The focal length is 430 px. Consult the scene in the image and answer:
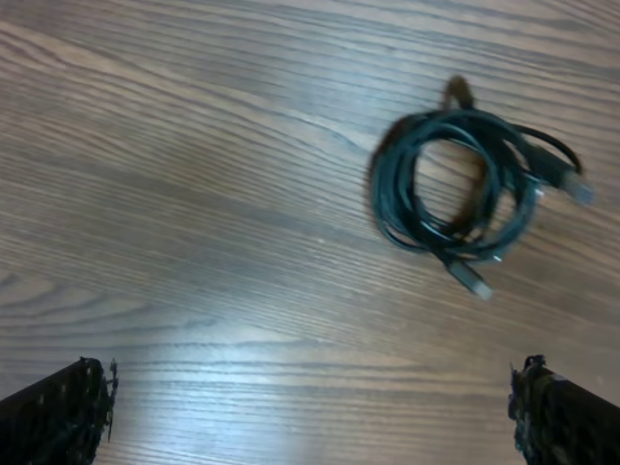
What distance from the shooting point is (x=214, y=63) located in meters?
0.281

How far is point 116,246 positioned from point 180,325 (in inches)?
2.94

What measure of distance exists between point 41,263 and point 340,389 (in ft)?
0.800

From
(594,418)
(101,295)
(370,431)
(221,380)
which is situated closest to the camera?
(594,418)

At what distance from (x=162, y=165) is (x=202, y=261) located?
2.90 inches

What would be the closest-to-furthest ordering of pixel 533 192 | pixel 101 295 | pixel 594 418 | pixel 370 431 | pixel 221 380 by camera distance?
pixel 594 418 < pixel 533 192 < pixel 101 295 < pixel 221 380 < pixel 370 431

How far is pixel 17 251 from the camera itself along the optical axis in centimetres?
29.5

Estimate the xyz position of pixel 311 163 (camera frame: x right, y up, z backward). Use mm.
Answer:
(1, 49, -303)

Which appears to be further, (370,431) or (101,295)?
(370,431)

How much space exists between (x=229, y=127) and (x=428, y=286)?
193 mm

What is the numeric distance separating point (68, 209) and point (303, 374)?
0.694 ft

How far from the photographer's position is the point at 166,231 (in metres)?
0.303

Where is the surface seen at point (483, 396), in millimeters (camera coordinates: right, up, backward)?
(151, -142, -364)

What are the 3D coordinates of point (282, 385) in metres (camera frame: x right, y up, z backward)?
(-0.022, -0.123, -0.341)

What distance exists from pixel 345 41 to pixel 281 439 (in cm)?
31.2

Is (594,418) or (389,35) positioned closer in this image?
(594,418)

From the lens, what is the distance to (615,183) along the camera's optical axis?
0.331m

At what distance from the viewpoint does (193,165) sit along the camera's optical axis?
29.4cm

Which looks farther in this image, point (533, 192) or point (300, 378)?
point (300, 378)

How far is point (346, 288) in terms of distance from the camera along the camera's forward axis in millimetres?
327

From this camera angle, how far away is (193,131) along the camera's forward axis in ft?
0.948

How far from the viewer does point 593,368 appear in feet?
1.212

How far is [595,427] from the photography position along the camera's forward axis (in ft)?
0.228
